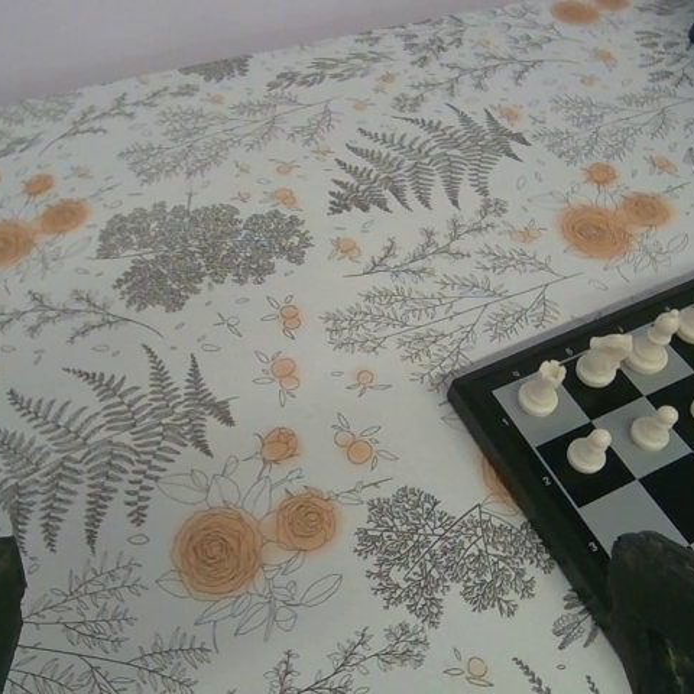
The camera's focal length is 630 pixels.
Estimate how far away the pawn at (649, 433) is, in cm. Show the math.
Actual size ~ 2.2 cm
Edges: (633, 442), (677, 420)
Size in pixels = sqrt((677 - 633)**2 + (442 - 420)**2) = 49 px
Distance = focal length * actual size / size in pixels = 630 * 2.2 / 49 = 28.3 cm
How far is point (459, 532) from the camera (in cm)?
27.7
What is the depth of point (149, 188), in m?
0.41
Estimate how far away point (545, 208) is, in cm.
39.1
